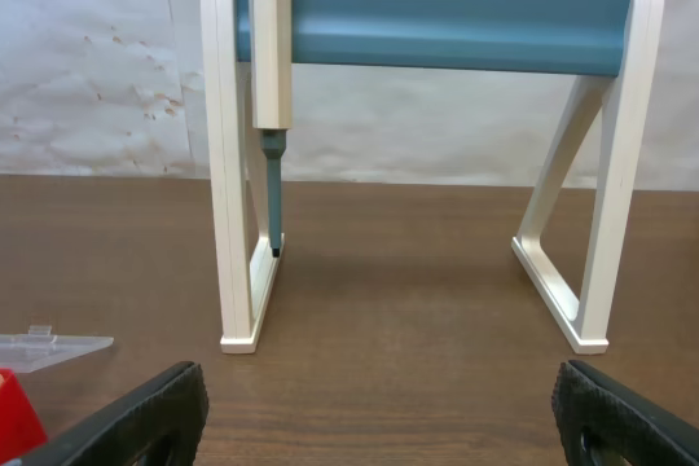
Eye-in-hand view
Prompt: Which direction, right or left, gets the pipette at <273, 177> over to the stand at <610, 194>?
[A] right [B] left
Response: A

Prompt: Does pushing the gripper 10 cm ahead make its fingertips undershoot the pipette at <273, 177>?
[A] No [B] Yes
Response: B

